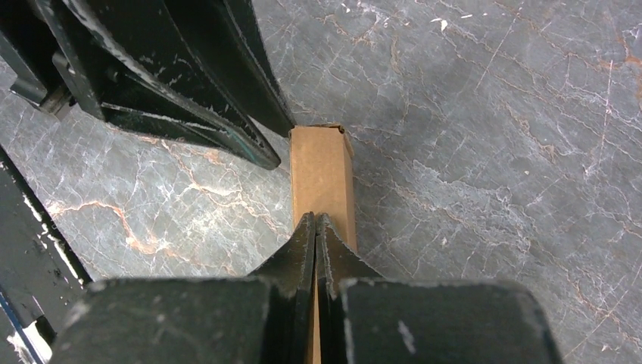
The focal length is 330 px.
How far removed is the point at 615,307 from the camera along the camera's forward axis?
0.692ft

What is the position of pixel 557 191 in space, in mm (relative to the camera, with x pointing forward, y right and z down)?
(221, 162, 6)

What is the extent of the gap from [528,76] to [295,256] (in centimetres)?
22.9

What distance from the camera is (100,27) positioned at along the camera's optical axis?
76 mm

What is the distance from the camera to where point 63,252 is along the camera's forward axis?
10.11 inches

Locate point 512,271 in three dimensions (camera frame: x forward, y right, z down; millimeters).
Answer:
(220, 130, 60)

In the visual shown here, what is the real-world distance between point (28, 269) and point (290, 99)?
248mm

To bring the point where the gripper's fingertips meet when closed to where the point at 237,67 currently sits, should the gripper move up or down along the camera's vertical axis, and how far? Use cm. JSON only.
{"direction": "up", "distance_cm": 6.8}

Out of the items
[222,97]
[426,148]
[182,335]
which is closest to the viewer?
[182,335]

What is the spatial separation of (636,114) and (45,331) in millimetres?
458

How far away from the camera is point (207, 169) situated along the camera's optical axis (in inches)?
9.84

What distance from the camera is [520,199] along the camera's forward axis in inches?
8.79

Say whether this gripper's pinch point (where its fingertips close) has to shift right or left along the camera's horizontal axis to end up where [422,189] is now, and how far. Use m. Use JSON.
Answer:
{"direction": "right", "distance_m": 0.074}

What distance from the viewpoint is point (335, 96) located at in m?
0.24

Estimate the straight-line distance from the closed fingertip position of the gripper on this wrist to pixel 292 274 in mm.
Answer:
70

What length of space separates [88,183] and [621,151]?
0.39 metres

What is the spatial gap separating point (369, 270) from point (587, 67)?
24.8 cm

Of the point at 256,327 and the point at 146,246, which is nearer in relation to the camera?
the point at 256,327

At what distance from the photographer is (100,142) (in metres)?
0.26

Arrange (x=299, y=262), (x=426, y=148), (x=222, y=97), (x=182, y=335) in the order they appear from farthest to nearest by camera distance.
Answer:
(x=426, y=148), (x=222, y=97), (x=299, y=262), (x=182, y=335)

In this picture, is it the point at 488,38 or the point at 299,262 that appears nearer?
the point at 299,262

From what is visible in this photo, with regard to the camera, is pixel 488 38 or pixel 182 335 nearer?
pixel 182 335

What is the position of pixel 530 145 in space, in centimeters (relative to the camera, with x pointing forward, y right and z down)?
(22.6, 14.7, -2.6)

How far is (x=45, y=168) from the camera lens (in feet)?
0.87

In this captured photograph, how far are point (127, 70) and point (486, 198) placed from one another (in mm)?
222

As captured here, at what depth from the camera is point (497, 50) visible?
234 millimetres

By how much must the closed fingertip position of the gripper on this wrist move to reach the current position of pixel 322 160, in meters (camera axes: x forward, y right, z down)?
(0.006, 0.003, -0.027)
